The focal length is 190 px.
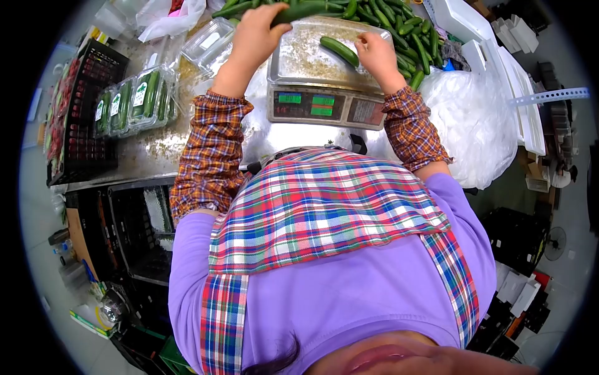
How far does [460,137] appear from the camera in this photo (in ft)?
1.251

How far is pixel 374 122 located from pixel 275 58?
0.313 meters

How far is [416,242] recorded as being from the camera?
0.532ft

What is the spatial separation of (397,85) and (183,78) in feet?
1.953

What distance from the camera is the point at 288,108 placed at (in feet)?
1.492

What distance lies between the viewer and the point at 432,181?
0.852ft

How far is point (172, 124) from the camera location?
0.448 metres

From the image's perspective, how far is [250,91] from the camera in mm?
475

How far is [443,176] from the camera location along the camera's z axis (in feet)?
0.865

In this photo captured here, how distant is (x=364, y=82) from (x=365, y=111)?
3.25 inches

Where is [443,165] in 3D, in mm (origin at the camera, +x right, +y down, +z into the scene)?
(252, -46, 297)

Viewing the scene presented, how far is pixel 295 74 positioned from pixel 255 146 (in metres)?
0.220

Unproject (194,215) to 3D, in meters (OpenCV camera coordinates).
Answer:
(-0.151, 0.034, 0.216)

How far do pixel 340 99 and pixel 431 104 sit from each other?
0.262 meters

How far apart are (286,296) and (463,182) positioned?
51.9 centimetres

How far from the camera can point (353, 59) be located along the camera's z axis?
380mm

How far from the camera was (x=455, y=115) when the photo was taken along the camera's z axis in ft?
1.296

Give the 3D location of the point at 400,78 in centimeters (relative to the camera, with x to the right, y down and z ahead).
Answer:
(17.5, -21.7, 29.6)
